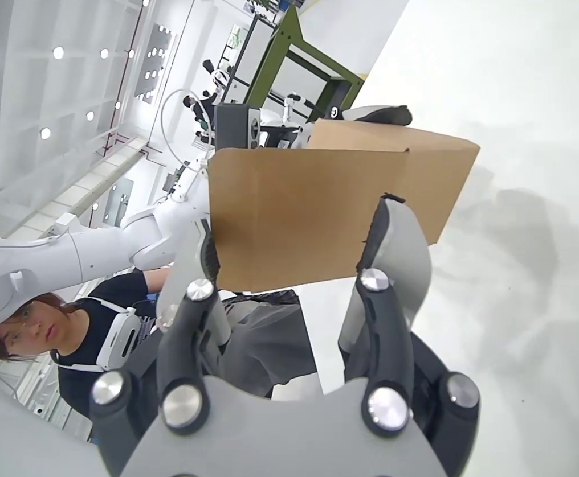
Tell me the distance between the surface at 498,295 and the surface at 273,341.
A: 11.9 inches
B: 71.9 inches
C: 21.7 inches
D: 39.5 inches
C
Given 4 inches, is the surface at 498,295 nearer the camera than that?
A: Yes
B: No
B
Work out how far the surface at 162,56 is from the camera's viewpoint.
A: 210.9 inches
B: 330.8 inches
A
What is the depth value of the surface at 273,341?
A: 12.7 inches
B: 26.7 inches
B
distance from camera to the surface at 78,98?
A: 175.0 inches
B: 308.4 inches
A
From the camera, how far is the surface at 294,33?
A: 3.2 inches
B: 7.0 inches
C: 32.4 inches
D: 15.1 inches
C
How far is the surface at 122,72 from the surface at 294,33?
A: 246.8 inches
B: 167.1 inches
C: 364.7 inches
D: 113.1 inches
A
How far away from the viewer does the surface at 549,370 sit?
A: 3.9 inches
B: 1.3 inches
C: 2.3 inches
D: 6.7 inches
D
